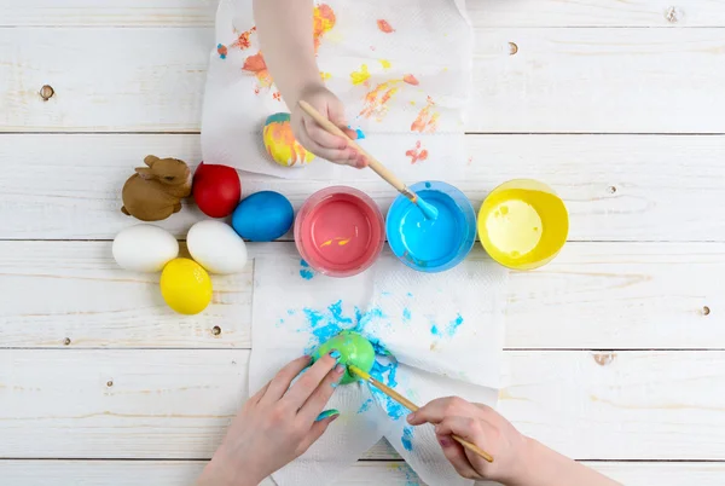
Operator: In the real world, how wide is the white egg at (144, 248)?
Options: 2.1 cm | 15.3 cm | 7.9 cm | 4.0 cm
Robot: 4.0 cm
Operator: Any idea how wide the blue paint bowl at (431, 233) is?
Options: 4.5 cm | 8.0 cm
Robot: 8.0 cm
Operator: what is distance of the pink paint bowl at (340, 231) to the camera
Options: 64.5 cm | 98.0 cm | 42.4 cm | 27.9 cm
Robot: 98.0 cm
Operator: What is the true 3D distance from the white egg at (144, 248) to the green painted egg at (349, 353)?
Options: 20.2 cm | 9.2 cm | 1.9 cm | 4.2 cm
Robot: 20.2 cm
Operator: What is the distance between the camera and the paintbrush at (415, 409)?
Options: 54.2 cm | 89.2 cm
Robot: 89.2 cm
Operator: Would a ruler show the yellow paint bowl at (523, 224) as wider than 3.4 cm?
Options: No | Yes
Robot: Yes
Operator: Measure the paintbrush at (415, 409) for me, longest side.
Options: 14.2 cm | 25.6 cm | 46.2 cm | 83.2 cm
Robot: 14.2 cm
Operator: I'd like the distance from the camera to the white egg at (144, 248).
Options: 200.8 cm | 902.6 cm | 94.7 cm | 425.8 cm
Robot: 94.7 cm
